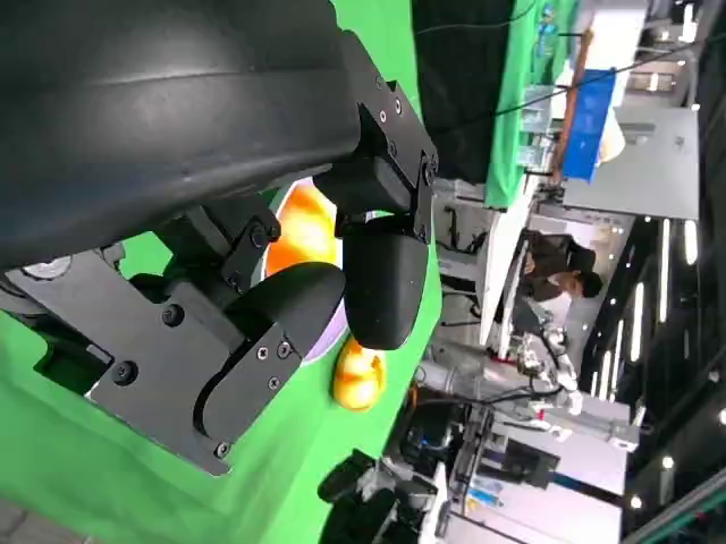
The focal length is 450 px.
The surface at [32, 382] vs the surface at [82, 456]: is the first one farther from the camera? Reply YES or NO. Answer: NO
Point to the plated bread. Answer: [303, 234]
Point to the loose bread, then give the depth in inches. Answer: [357, 381], 21.1 in
